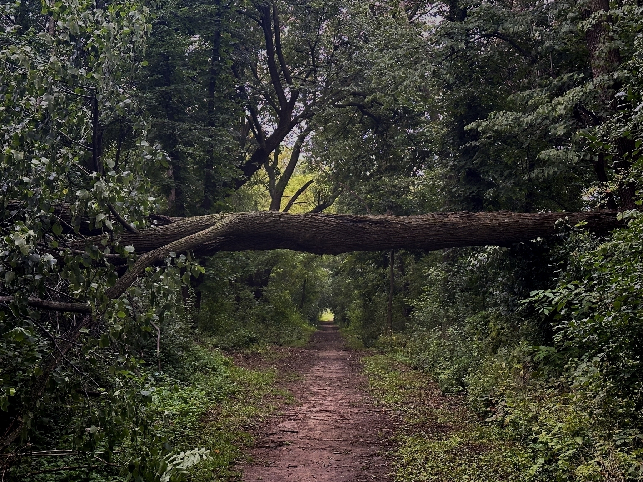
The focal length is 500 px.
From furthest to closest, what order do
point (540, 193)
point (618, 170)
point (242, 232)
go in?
point (540, 193) > point (618, 170) > point (242, 232)

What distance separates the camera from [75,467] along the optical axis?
14.6ft

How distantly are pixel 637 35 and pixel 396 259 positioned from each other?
16093 mm

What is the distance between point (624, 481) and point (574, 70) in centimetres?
881

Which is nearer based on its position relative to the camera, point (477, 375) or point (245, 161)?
point (477, 375)

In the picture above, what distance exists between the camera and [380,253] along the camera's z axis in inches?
829

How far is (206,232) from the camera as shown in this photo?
6445 millimetres

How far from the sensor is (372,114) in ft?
60.6

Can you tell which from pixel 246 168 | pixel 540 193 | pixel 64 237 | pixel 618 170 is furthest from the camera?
pixel 246 168

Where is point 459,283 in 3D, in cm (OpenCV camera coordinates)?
(376, 117, 1360)

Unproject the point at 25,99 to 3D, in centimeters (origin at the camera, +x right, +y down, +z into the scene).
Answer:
(-245, -117, 412)

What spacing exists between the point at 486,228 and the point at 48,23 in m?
9.00

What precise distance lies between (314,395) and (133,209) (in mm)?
7765

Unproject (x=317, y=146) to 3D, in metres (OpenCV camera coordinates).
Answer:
(-0.16, -3.97, 21.00)

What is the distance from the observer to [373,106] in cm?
1845

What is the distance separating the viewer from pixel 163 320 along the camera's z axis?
145 inches

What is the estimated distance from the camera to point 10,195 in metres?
4.01

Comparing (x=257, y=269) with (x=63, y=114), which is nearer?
(x=63, y=114)

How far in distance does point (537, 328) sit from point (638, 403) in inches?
154

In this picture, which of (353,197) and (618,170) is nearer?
(618,170)

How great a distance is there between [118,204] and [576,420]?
16.6 feet

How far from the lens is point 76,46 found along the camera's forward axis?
16.0 ft

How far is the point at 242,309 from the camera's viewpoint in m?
21.1
